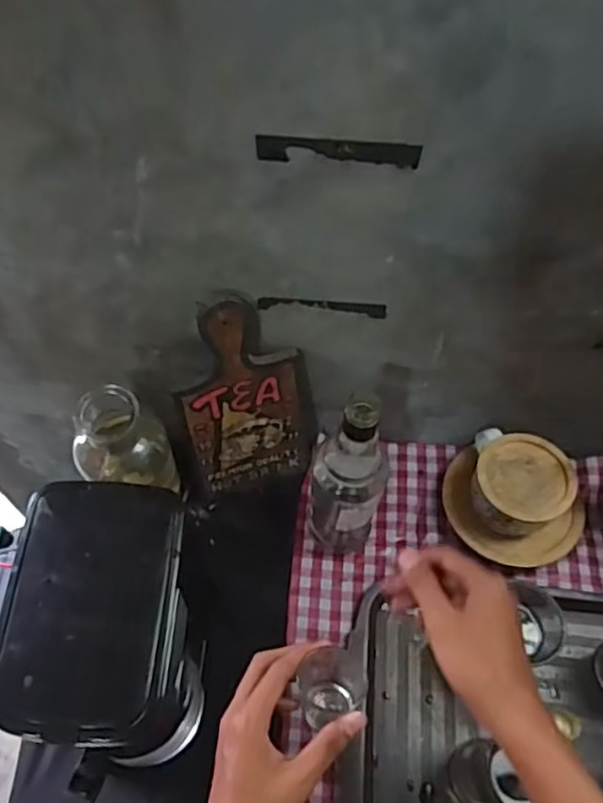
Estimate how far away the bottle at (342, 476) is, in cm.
68.5
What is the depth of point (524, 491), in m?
0.696
